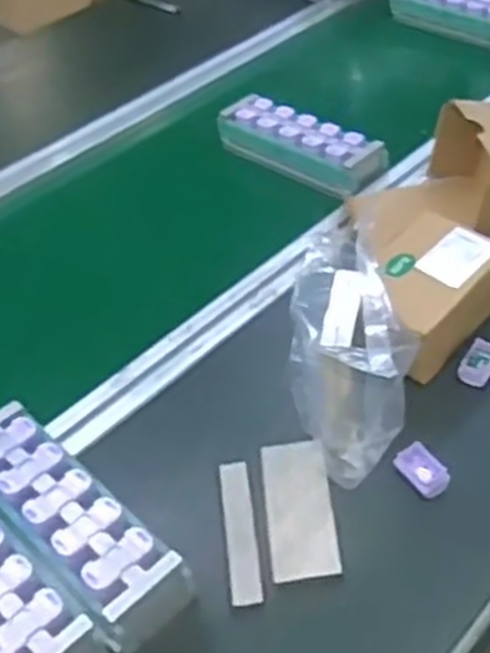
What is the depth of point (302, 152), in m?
0.934
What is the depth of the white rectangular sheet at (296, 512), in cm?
60.2
